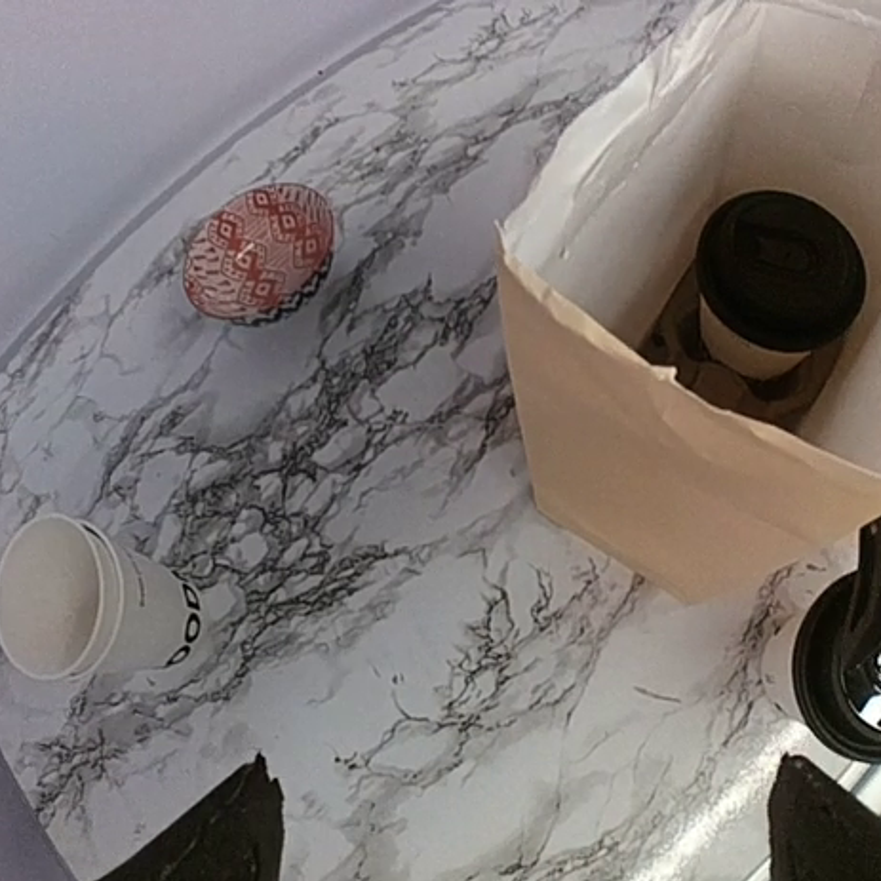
Where does the cup near (x=84, y=607) sit laterally compared with the fingertips? Left: 22.0 cm
Where does the paper bag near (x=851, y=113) sit laterally compared with the fingertips? Right: 16.0 cm
Where does the black lid near (x=779, y=261) sit laterally compared with the fingertips? Right: 12.3 cm
